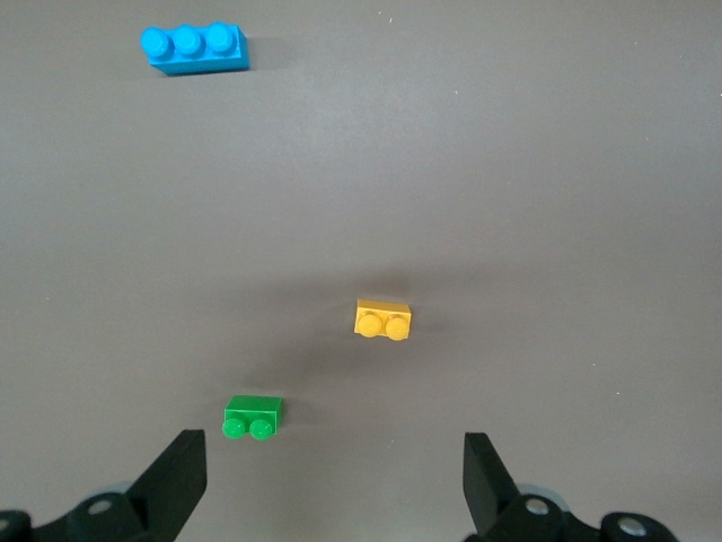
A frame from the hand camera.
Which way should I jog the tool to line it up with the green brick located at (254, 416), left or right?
left
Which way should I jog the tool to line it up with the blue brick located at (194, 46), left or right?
left
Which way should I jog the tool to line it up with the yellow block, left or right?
right
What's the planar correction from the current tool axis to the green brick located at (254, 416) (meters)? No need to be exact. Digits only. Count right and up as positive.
-0.12, -0.13
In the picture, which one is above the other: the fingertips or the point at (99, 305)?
the point at (99, 305)
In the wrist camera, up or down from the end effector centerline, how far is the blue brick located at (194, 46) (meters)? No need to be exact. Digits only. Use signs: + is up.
0.26
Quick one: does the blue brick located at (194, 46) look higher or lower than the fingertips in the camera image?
higher
